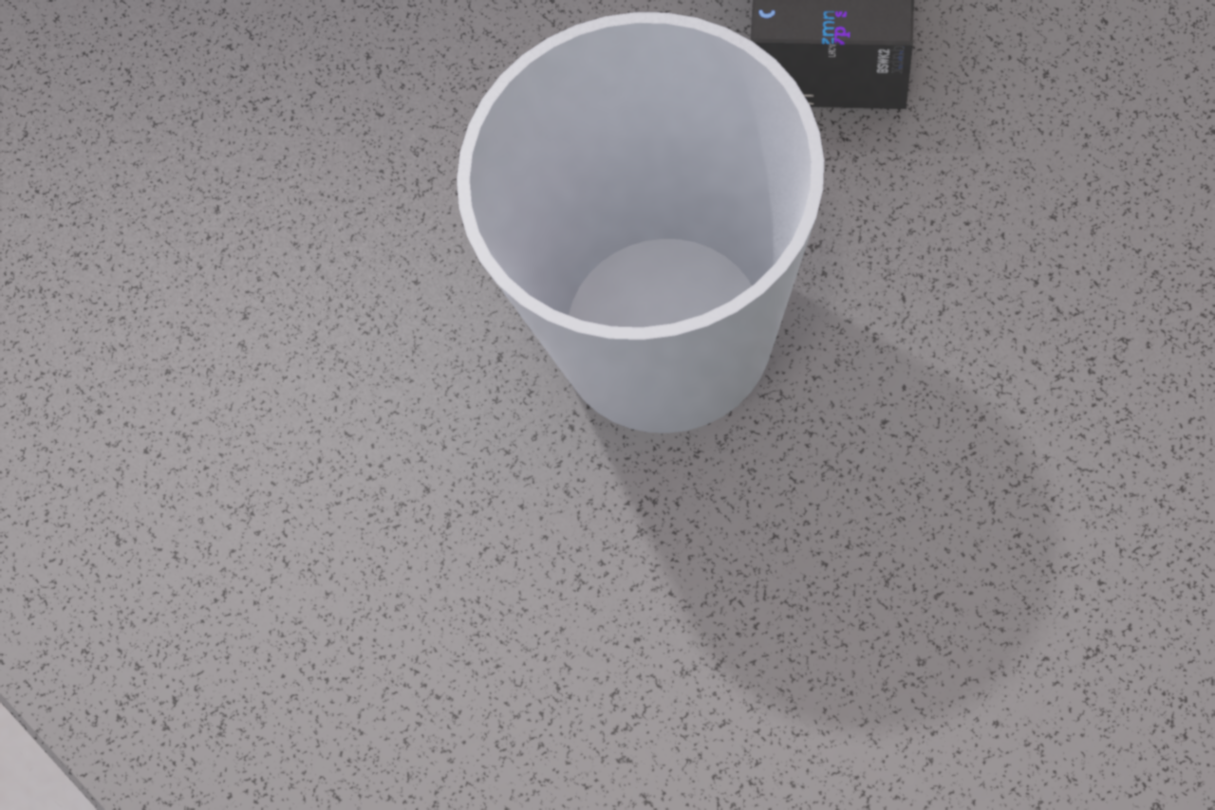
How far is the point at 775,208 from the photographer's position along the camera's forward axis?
52.8 cm

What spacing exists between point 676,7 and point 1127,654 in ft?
0.801

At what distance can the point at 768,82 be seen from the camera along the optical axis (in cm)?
49.2

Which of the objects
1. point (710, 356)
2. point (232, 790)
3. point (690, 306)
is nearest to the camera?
point (710, 356)

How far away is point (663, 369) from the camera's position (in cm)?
49.4

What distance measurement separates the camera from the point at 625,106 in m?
0.526

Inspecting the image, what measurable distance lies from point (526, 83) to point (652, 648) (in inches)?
6.29

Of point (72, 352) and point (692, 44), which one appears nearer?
point (692, 44)

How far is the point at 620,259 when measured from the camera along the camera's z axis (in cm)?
58.2

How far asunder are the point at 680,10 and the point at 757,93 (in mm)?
124

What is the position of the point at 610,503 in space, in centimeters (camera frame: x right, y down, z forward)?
(0.1, 2.8, 55.8)

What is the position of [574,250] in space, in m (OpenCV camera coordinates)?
(-0.010, -0.045, 0.566)

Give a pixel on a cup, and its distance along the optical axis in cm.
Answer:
(645, 210), 56.9 cm

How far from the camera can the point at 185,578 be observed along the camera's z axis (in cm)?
56.2

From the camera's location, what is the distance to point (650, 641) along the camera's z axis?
543mm

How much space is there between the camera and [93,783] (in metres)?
0.543

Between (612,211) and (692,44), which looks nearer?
(692,44)

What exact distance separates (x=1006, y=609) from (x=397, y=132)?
9.35 inches
